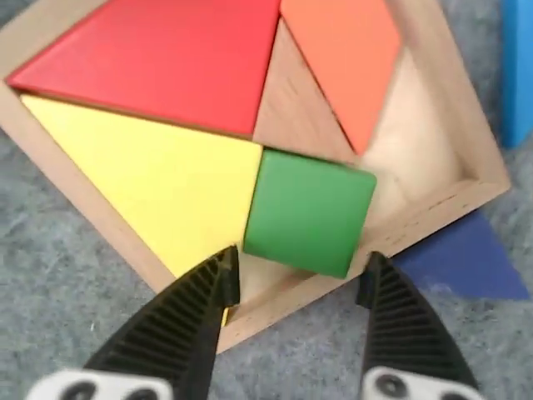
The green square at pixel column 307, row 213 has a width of 0.04 meters.
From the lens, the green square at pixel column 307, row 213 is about 0.12 meters away.
